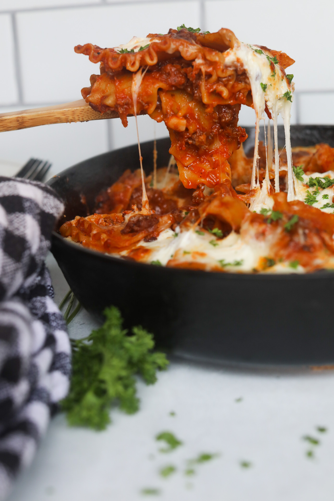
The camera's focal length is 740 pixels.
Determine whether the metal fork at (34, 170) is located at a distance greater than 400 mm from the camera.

Yes

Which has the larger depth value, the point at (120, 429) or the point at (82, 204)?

The point at (82, 204)

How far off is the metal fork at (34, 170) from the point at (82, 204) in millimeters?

Approximately 80 mm

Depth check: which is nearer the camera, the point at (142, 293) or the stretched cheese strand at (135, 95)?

The point at (142, 293)

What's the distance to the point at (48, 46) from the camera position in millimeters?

Approximately 557 mm

